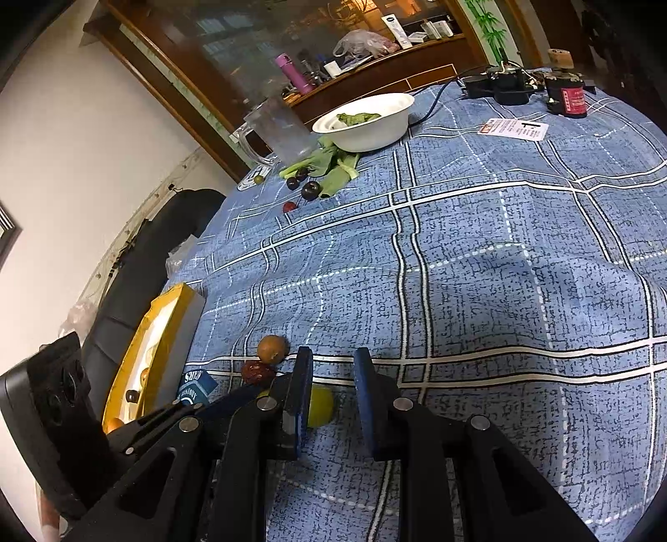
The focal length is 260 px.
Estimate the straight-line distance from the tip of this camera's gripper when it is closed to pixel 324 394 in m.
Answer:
0.024

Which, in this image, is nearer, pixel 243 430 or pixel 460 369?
pixel 243 430

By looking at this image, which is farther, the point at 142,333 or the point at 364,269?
the point at 142,333

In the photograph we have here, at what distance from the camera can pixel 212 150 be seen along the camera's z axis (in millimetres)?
1287

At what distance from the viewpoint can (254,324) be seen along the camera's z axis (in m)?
0.237

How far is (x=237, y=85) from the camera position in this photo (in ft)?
3.427

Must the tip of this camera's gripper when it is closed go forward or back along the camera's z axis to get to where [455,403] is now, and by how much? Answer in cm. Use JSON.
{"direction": "back", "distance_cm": 2.2}

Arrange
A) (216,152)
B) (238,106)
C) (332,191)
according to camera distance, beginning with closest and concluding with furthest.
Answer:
(332,191), (238,106), (216,152)

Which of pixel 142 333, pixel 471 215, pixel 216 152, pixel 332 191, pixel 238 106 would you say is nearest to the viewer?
pixel 471 215

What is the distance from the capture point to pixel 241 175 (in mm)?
1477

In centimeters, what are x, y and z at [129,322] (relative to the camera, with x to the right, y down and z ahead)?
(-88.7, 15.3, 86.8)

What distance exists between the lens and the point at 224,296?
0.986 ft

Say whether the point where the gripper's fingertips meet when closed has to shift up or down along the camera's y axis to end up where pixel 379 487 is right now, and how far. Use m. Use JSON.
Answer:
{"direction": "down", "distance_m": 0.066}

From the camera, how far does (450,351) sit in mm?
124

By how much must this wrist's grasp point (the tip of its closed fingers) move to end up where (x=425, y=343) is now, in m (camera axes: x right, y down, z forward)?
(0.053, -0.005, 0.007)

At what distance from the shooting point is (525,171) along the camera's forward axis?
14.5cm

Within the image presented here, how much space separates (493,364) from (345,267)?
135 millimetres

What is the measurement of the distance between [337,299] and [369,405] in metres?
0.120

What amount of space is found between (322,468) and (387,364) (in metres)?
0.074

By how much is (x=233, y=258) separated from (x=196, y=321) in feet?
0.335

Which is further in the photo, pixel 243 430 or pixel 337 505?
pixel 337 505

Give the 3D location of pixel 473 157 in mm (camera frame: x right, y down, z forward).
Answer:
(141, -128, 200)

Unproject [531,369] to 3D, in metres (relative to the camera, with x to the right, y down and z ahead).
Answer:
(0.097, 0.039, 0.090)

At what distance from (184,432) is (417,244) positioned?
0.177 metres

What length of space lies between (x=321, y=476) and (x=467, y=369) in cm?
10.1

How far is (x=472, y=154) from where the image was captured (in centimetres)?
20.4

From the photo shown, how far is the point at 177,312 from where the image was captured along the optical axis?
0.288 m
